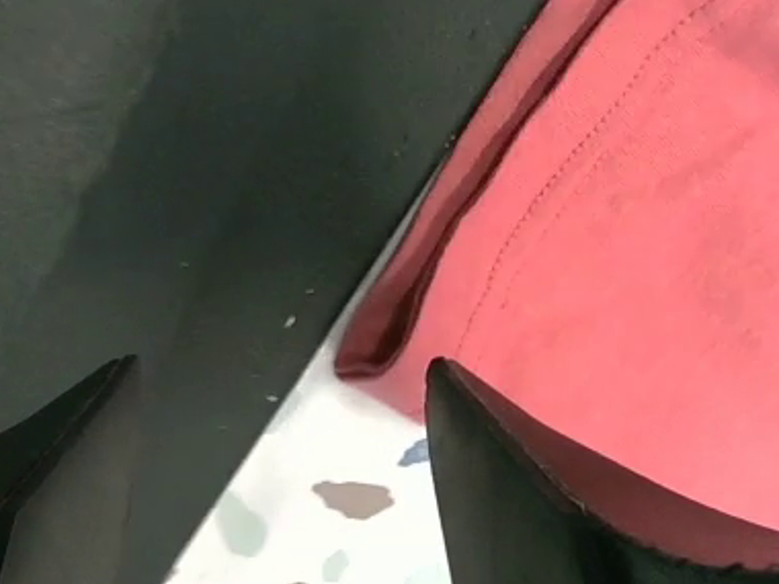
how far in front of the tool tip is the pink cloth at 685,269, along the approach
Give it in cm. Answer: Roughly 3.7 cm ahead of the tips.
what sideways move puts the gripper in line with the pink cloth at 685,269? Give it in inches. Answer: Looks like 3.6 in right.
